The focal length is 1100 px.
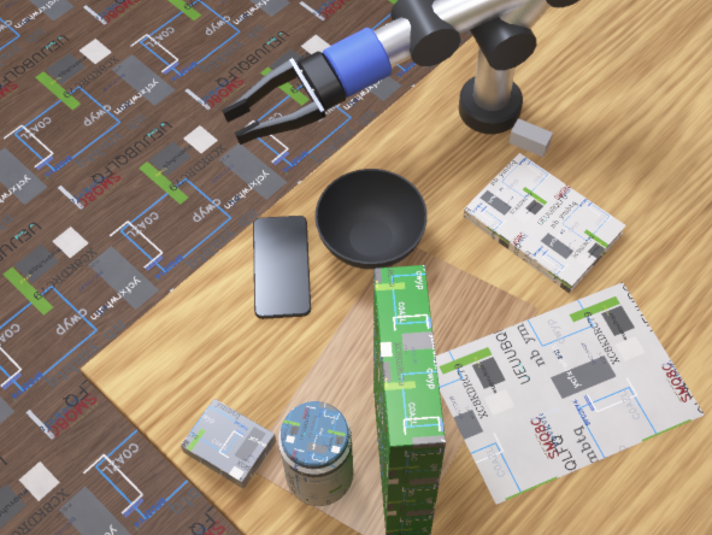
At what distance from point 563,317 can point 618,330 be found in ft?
0.245

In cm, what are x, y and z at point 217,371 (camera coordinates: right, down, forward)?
(-18.1, 13.6, 144.8)

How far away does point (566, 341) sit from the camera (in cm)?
146.0

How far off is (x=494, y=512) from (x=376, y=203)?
18.18 inches

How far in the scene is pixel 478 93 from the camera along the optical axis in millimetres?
1589

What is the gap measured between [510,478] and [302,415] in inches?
11.43

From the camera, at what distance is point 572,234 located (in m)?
1.518

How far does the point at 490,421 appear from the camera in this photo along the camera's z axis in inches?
55.37

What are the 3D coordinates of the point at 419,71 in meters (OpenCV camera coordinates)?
(0.143, -0.439, 2.467)

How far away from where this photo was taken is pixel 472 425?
1404 mm

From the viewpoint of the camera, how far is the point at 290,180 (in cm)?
232.9

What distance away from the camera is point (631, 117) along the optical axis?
1641 millimetres

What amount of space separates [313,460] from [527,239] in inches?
18.66

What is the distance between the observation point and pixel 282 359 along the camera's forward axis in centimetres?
145.5

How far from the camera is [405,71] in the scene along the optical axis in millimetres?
2468

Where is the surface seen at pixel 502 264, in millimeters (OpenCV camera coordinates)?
(203, -4, 1520)

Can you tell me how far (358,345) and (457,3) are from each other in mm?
469
